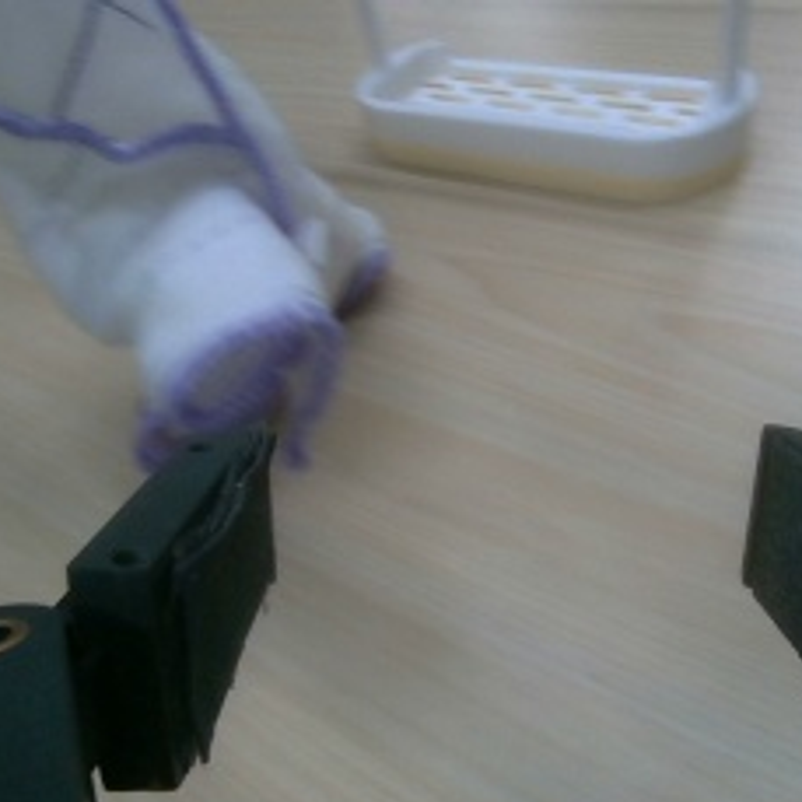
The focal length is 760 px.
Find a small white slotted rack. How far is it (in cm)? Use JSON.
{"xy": [586, 131], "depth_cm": 26.6}
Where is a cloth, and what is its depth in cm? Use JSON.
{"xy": [201, 253], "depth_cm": 19.0}
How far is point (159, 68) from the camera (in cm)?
18.5
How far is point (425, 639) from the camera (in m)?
0.179
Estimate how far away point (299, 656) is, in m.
0.183
